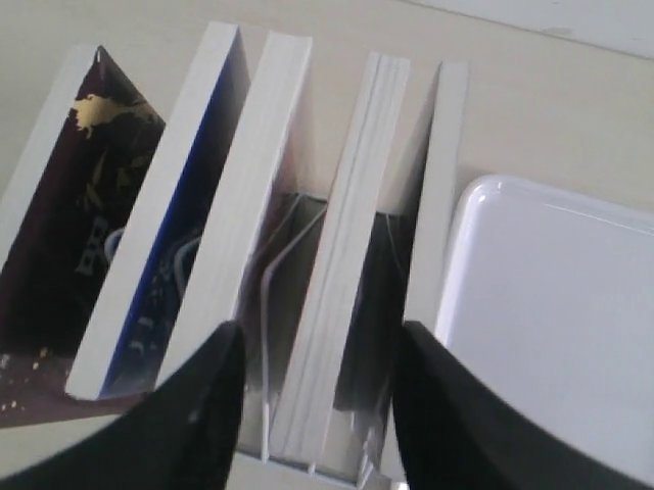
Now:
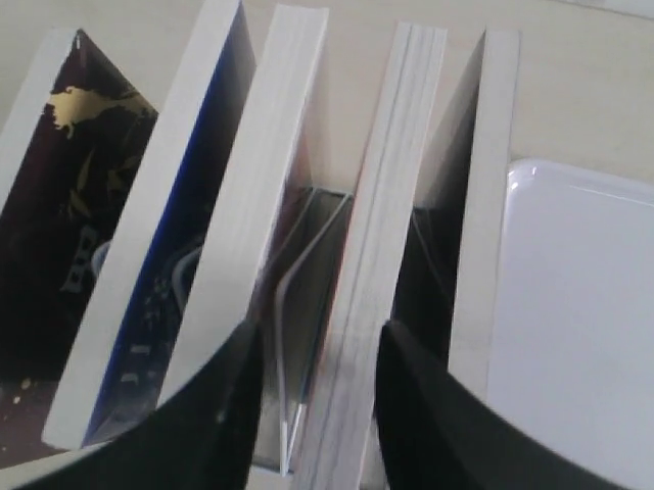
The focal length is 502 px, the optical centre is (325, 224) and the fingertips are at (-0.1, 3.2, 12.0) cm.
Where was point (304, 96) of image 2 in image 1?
[289, 112]
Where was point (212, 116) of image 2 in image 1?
[211, 127]
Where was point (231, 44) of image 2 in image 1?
[229, 65]
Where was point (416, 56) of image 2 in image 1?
[383, 81]
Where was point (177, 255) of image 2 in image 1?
[178, 243]
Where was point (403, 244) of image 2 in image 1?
[365, 249]
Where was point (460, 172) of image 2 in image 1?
[419, 184]
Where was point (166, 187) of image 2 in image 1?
[169, 189]
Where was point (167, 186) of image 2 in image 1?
[170, 188]
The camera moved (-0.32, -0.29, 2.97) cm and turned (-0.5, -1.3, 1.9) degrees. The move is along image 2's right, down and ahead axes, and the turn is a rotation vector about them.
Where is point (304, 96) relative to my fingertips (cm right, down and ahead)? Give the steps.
Match in image 1: (289, 112)
Lens distortion: small, but the point shifts too little to triangulate reliably
Depth by eye ≈ 15.4 cm
Right of the camera = (x - centre x) × depth / focal length = (304 - 325) × 15.4 / 502 = -0.6 cm
Down from the camera = (y - centre y) × depth / focal length = (96 - 224) × 15.4 / 502 = -3.9 cm
Offset = (right, down, depth) - fingertips = (-0.6, -3.9, 15.4) - (-0.1, 3.2, 12.0) = (-0.5, -7.1, 3.4) cm
Would the fingertips close on that exact spot? no
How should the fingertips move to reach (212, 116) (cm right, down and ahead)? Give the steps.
Match in image 1: (211, 127)
Lens distortion: small, but the point shifts too little to triangulate reliably
Depth by eye ≈ 17.0 cm
Right of the camera = (x - centre x) × depth / focal length = (212 - 325) × 17.0 / 502 = -3.8 cm
Down from the camera = (y - centre y) × depth / focal length = (116 - 224) × 17.0 / 502 = -3.7 cm
Offset = (right, down, depth) - fingertips = (-3.8, -3.7, 17.0) - (-0.1, 3.2, 12.0) = (-3.7, -6.9, 5.0) cm
Would the fingertips close on that exact spot? no
